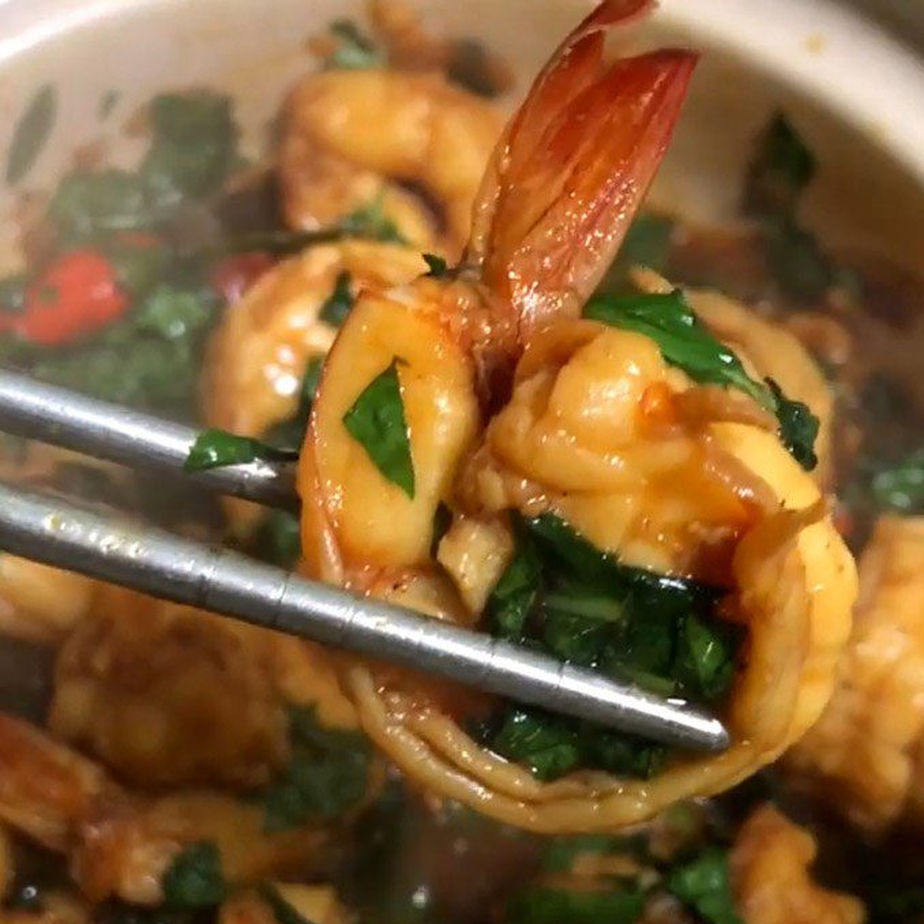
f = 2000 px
point (834, 568) → the chopped green herb at (706, 359) length:
0.9 inches
the chopped green herb at (706, 359) z-depth:
7.7 inches
camera distance difference point (265, 386) vs point (834, 568):
2.3 inches
point (259, 690) depth:
9.8 inches
point (402, 885) to point (259, 690) straight line:
1.2 inches
point (402, 885) range from camera:
10.0 inches
